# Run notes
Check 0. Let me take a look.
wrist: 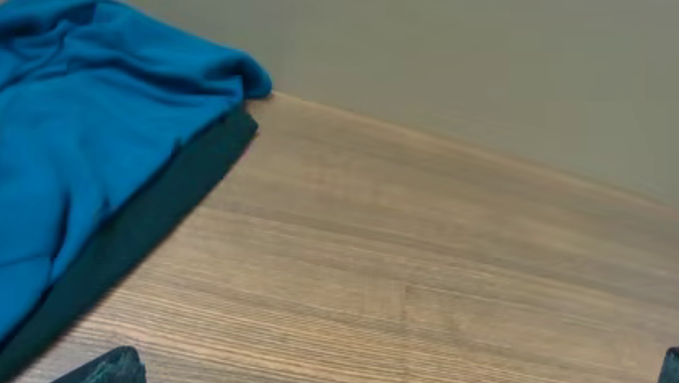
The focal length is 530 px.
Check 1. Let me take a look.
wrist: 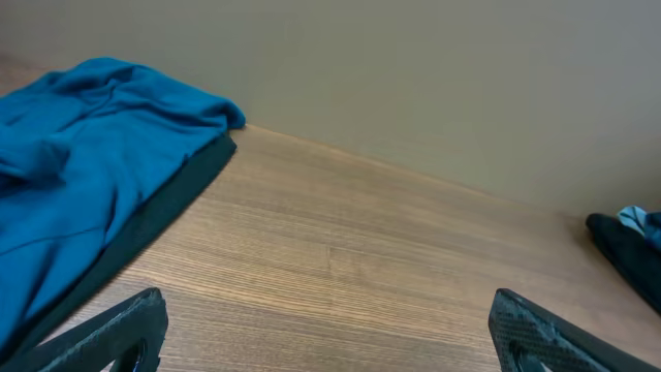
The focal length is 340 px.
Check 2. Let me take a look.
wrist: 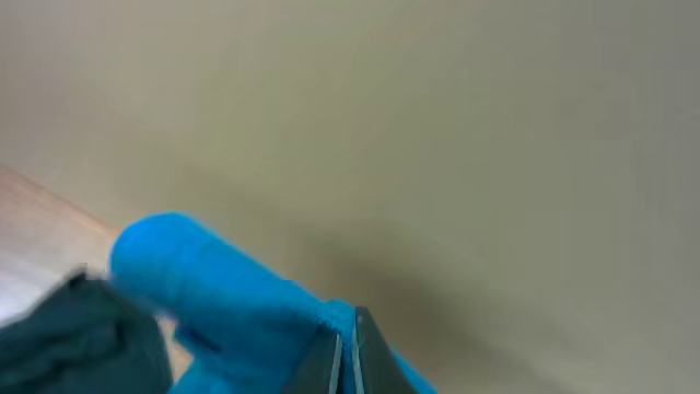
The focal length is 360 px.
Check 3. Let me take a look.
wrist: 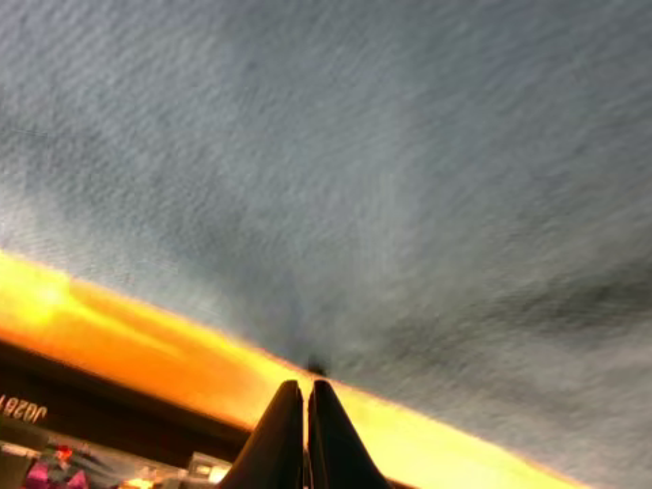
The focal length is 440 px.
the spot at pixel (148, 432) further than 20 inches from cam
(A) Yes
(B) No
B
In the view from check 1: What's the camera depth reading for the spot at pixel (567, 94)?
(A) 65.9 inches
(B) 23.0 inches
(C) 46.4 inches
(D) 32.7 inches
B
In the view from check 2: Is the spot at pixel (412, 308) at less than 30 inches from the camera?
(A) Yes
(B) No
A
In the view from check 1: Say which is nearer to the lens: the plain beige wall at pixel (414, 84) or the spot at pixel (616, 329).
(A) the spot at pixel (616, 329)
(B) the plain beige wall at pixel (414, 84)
A
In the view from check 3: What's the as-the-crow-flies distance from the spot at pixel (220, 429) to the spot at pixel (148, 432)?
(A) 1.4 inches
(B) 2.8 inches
A
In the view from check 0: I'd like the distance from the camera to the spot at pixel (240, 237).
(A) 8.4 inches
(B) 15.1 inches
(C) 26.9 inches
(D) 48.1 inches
B
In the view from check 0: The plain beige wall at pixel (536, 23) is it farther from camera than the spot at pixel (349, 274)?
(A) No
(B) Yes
B
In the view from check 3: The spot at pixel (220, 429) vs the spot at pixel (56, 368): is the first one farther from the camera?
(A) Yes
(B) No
A
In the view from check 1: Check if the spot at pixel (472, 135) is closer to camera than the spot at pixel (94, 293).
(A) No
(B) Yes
A
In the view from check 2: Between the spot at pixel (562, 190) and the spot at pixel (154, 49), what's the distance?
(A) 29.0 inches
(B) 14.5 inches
B
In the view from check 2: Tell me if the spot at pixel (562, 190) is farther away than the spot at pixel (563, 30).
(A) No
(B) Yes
B
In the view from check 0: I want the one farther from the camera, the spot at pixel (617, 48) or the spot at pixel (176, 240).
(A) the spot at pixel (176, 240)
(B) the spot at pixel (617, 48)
B
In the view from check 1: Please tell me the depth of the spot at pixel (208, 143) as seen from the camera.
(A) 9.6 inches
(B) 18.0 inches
B
